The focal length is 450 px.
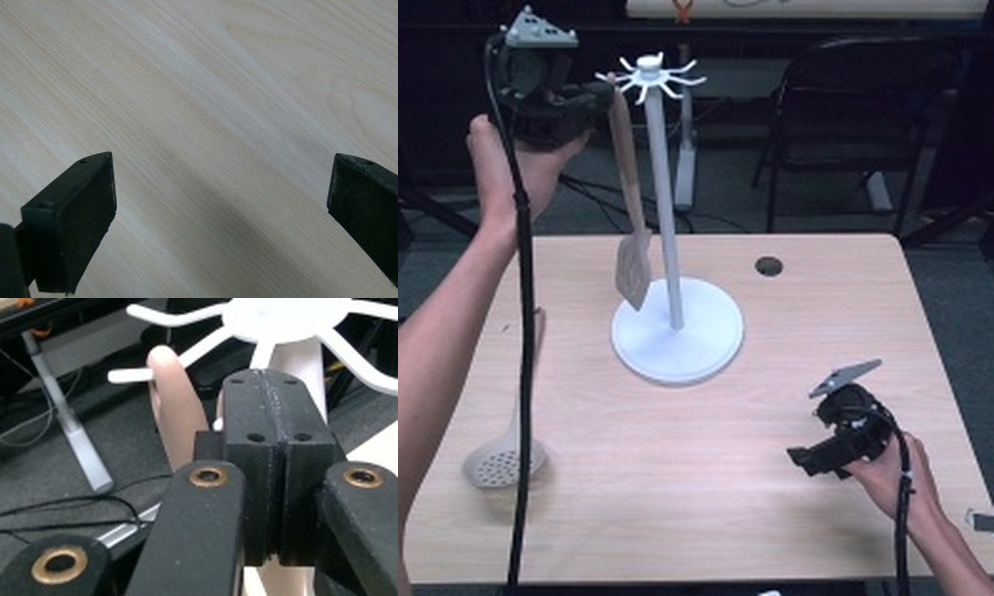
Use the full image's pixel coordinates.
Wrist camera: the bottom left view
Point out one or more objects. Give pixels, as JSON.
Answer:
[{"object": "white utensil stand", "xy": [277, 305]}]

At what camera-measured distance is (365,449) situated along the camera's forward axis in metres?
0.635

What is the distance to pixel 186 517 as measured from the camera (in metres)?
0.067

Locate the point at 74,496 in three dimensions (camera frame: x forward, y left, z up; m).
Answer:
(1.571, 0.417, -0.165)

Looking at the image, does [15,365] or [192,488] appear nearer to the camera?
[192,488]

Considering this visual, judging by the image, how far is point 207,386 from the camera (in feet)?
3.926

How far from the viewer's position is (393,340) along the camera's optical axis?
1.509 metres

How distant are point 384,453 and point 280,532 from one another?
0.586 metres

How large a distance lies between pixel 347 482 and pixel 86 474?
1.578 metres

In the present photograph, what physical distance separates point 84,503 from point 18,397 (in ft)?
2.551

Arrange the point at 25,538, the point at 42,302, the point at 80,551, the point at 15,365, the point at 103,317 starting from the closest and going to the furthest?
the point at 80,551
the point at 42,302
the point at 25,538
the point at 103,317
the point at 15,365

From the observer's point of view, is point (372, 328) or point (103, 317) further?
point (103, 317)

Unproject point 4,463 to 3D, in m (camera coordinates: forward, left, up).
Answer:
(1.766, 0.729, -0.059)

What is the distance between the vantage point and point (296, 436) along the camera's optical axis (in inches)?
3.39

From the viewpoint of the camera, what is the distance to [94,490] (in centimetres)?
153.8

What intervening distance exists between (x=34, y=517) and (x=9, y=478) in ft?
0.819

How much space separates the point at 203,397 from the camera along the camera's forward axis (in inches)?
47.81

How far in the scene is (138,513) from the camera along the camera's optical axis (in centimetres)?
146.3
